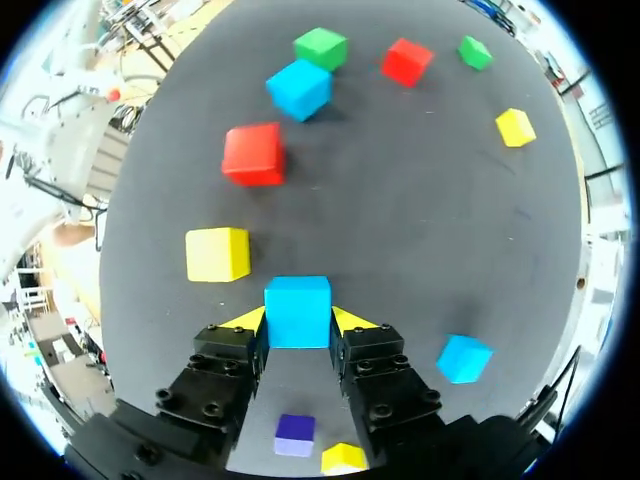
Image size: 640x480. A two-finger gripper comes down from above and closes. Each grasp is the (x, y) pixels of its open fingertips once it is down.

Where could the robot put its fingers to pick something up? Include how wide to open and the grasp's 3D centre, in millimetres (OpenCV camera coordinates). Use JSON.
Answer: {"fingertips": [[218, 215], [236, 294]], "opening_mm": 54, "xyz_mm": [-53, 14, 132]}

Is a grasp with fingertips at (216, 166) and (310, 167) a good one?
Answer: Yes

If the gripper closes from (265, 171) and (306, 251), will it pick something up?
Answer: No

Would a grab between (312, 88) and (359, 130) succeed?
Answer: No

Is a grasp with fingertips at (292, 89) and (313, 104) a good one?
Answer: No

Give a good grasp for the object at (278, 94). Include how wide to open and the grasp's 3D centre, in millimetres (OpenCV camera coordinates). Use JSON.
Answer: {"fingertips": [[264, 110], [339, 87]], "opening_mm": 59, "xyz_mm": [-3, -100, 132]}

